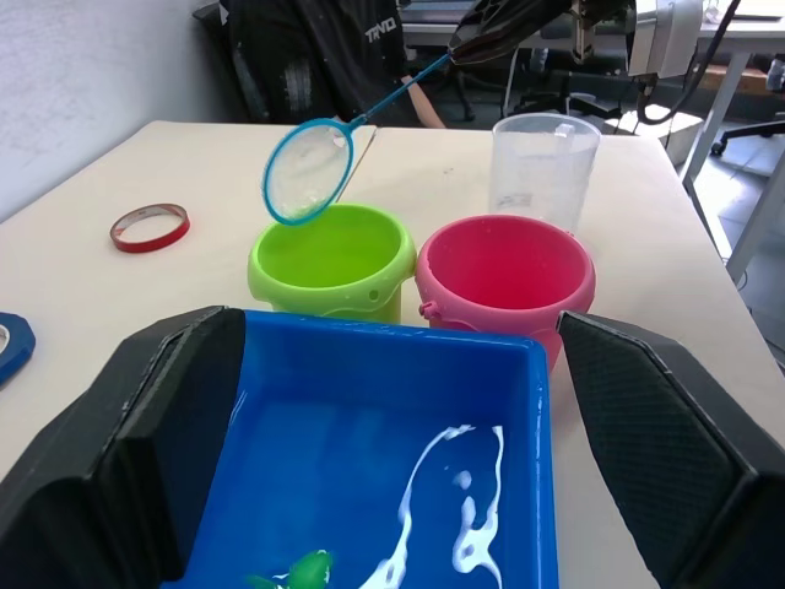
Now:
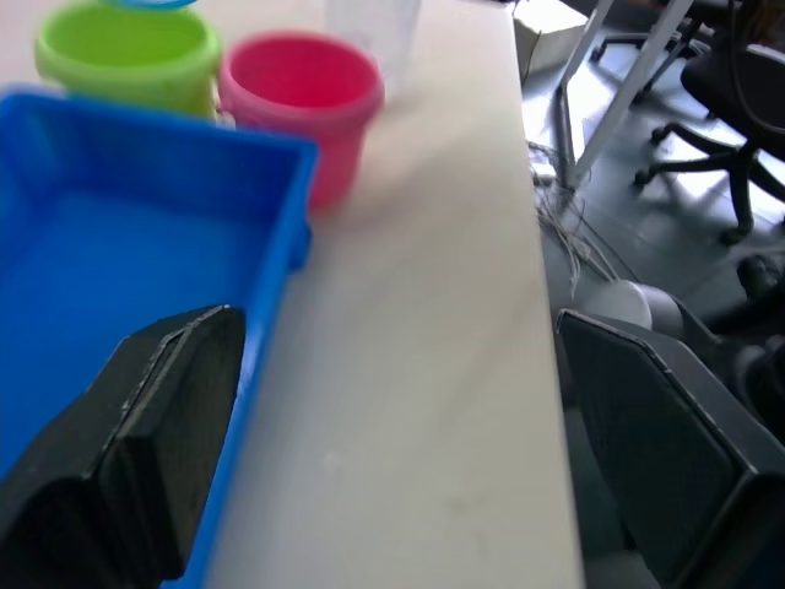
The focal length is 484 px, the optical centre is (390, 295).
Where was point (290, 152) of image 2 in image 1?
[514, 354]
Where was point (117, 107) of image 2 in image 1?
[325, 322]
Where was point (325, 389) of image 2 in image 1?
out of view
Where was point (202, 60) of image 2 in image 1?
[401, 264]
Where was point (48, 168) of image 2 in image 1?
[256, 384]
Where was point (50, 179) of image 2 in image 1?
[257, 395]
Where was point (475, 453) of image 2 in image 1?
out of view
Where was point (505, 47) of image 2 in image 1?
[669, 179]
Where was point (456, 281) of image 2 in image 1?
hidden
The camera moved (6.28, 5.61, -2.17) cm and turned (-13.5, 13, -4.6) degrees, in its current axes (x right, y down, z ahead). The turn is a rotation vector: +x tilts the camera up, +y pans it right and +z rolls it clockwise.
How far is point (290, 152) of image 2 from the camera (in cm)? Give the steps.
In image 1: (514, 354)
Lens distortion: small
Corrected for the turn = (514, 354) rotated by (13.5, -13, 4.6) degrees = (401, 244)
Shift in x = 401 - 290 = 111 px
Pixels from centre = 401 - 390 = 11 px
Depth = (focal length * move right - pixels from centre * move ahead) / shift = (484 * 6.28 - 11 * (-2.17)) / 111 = (3039.52 - (-23.87)) / 111 = 3063.39 / 111 = 27.6 cm
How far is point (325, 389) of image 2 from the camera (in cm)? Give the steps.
In image 1: out of view, so can't triangulate
Estimated depth ~ 25.2 cm
